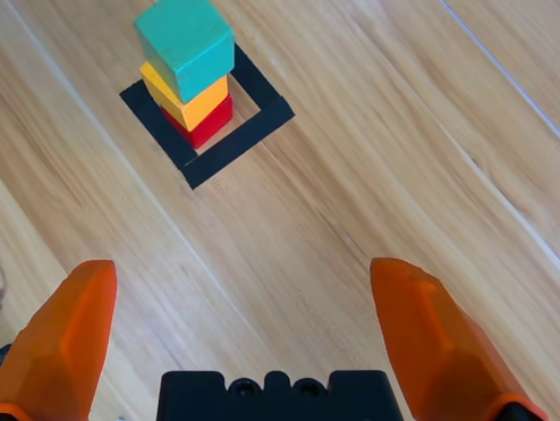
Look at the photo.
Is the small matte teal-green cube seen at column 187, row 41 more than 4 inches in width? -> No
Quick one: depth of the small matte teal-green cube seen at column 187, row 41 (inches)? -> 9.4
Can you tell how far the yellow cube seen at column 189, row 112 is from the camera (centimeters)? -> 29.2
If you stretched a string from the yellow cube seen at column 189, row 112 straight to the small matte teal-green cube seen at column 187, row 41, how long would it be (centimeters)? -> 5.8
